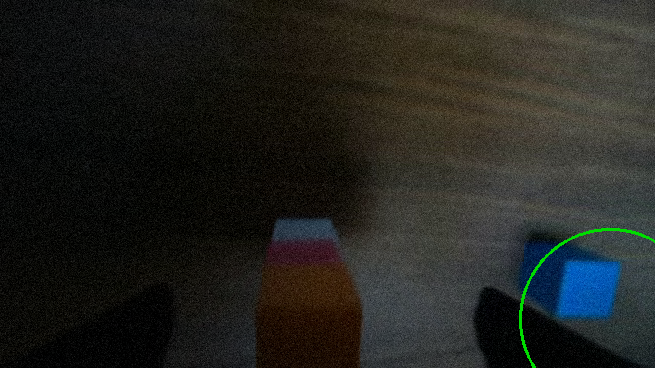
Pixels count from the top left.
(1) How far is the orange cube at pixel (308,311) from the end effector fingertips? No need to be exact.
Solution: 2 centimetres.
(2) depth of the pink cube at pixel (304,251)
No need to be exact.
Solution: 11 centimetres.
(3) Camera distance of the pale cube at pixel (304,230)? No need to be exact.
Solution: 14 centimetres.
